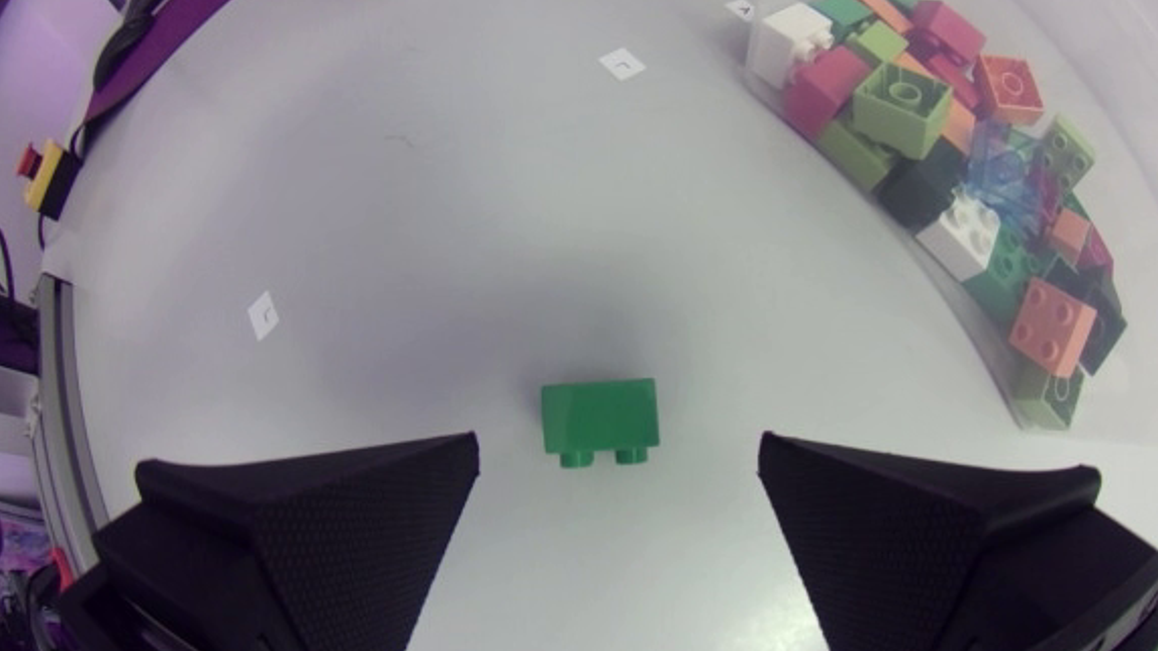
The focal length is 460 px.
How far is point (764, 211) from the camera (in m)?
0.173
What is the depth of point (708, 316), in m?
0.163
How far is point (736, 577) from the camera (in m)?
0.143
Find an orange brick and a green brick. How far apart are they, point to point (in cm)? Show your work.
Orange brick: pixel (888, 13), depth ≈ 9.8 cm
Green brick: pixel (599, 413), depth ≈ 12.4 cm
Gap in the image plane ≈ 14.7 cm
Depth gap = 12.4 − 9.8 = 2.6 cm
Straight-line distance = √(gap in the image plane² + depth gap²) = √(14.7² + 2.6²) = 14.9 cm
